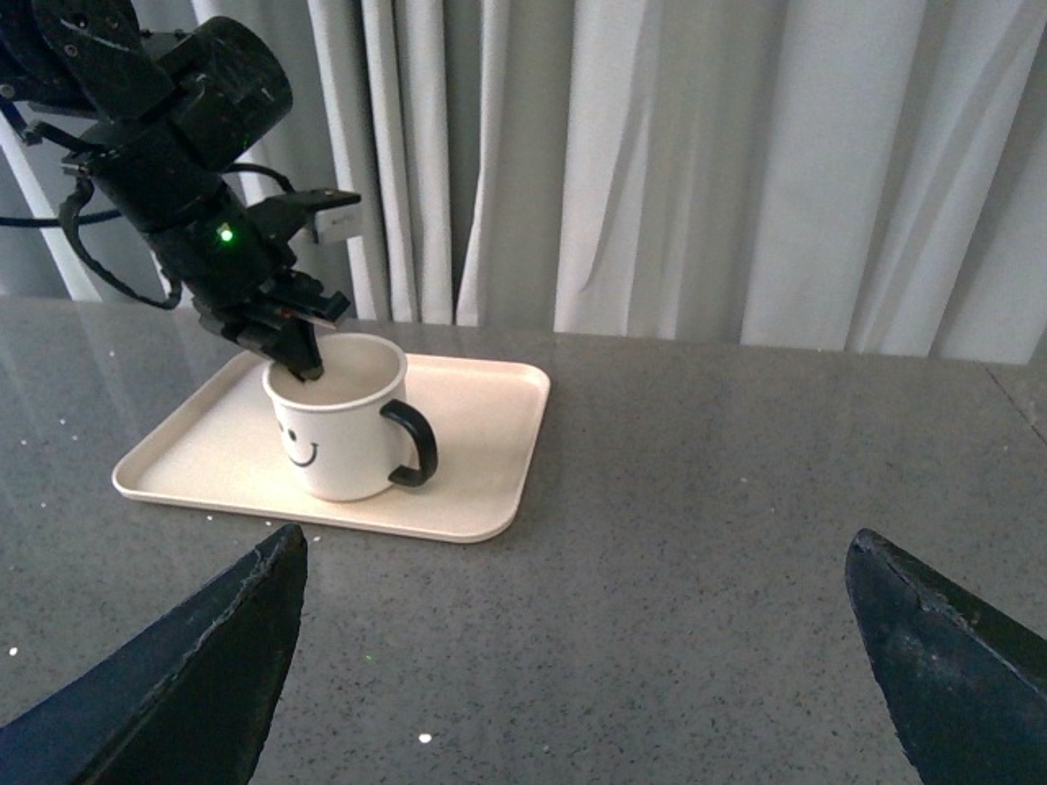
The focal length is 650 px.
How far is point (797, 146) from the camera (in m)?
0.54
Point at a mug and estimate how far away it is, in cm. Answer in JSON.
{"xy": [347, 424], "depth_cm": 42.3}
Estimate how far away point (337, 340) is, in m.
0.48
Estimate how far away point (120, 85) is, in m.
0.29
